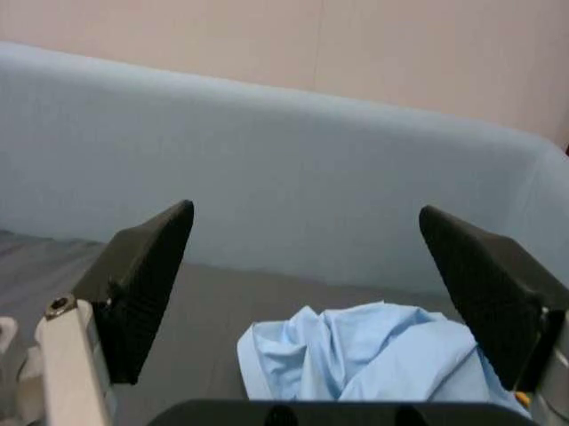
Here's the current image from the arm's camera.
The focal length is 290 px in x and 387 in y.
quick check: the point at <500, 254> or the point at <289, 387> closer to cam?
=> the point at <500, 254>
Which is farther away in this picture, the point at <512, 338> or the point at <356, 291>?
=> the point at <356, 291>
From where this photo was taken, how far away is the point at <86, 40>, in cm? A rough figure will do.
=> 80 centimeters
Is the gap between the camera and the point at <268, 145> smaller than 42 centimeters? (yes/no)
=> no
